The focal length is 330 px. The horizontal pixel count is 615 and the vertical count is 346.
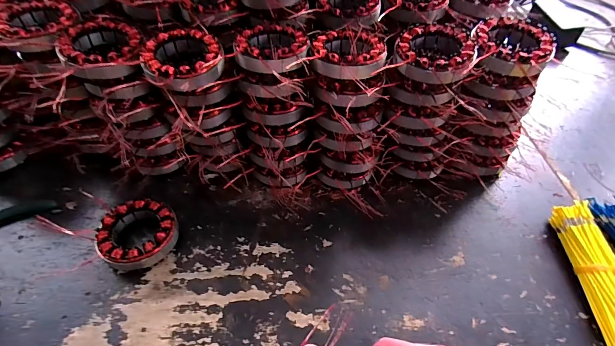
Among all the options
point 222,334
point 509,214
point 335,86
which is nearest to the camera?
point 222,334

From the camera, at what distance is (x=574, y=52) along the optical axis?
740 mm

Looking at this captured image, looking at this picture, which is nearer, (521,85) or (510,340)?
(510,340)

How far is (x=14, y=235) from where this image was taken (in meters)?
0.41

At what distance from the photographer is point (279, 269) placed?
1.289 feet

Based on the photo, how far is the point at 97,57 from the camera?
1.142ft

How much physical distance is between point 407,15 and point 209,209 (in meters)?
0.38

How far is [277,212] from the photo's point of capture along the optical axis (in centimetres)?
44.8

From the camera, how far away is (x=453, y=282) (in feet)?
1.26

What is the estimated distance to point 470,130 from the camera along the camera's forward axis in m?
0.46

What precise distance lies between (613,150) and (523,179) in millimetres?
192

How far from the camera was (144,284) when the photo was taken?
37.7cm

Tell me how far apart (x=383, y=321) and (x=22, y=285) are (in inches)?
15.63

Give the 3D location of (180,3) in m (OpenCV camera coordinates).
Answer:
(-0.169, -0.226, 0.443)

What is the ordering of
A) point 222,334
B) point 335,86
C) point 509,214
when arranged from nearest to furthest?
point 222,334
point 335,86
point 509,214

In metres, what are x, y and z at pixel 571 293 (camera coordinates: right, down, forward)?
(0.299, 0.137, 0.376)

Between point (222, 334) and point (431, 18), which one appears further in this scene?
point (431, 18)

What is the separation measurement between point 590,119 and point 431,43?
0.39 m

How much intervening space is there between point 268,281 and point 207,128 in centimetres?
19.8

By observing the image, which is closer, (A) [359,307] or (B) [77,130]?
(A) [359,307]

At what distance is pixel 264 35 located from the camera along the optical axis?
410mm

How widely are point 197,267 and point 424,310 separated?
263 millimetres

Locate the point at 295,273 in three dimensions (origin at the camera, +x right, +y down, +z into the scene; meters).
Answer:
(-0.015, 0.118, 0.390)
